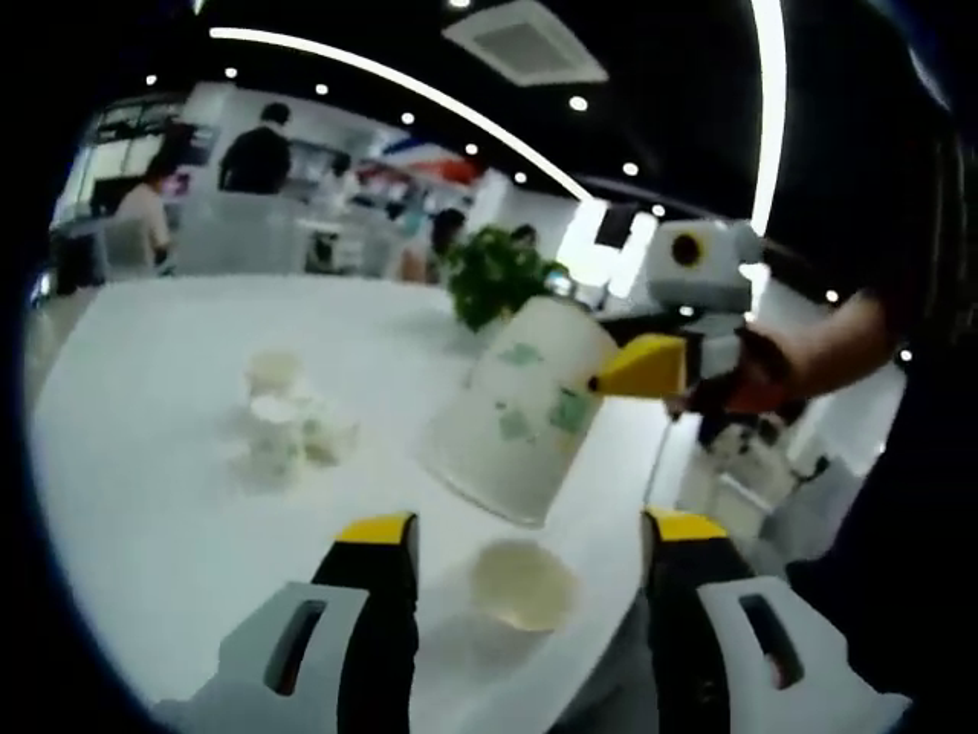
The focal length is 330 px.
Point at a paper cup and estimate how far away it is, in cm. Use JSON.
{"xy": [524, 587], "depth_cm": 18.1}
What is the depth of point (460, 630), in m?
0.205
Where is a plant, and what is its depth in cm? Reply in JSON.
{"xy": [497, 276], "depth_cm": 68.2}
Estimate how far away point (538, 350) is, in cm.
12.7
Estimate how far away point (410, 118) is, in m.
3.645
